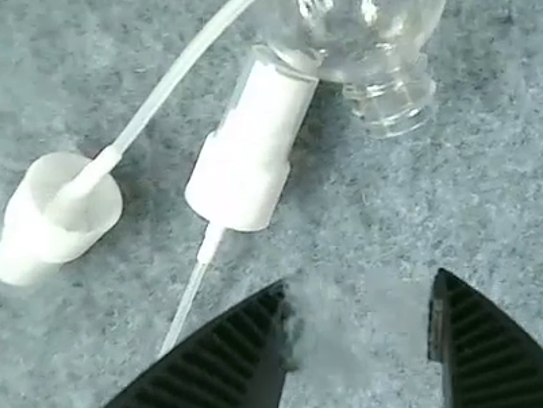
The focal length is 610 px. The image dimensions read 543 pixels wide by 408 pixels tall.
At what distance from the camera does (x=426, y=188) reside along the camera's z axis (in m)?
0.167

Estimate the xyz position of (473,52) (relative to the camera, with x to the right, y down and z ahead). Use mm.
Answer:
(51, -38, 149)

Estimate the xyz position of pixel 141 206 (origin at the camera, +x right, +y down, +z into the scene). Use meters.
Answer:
(-0.036, 0.001, 0.174)

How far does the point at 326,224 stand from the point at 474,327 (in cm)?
6.9

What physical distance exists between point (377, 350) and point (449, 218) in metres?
0.051

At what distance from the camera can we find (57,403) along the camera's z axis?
20.7 centimetres

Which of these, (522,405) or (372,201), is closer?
(522,405)

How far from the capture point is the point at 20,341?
197 mm

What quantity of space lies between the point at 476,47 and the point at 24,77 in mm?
114

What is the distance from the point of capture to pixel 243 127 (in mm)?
145

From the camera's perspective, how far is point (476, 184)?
165 mm

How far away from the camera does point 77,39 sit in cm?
15.5

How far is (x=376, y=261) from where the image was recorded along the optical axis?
0.585ft

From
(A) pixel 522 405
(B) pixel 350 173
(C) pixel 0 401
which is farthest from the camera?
(C) pixel 0 401

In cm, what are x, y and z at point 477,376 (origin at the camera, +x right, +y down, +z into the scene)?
(3.3, 2.7, 9.5)

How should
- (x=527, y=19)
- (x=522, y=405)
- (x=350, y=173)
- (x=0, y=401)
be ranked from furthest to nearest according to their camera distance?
(x=0, y=401), (x=350, y=173), (x=527, y=19), (x=522, y=405)

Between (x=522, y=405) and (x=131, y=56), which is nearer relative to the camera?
(x=522, y=405)

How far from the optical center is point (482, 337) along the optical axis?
0.106 metres

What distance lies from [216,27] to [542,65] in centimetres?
8.2

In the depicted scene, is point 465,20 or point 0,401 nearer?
point 465,20

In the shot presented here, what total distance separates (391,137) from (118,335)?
4.10 inches

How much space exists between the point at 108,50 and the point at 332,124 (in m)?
0.059

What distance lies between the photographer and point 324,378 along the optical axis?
0.651 feet
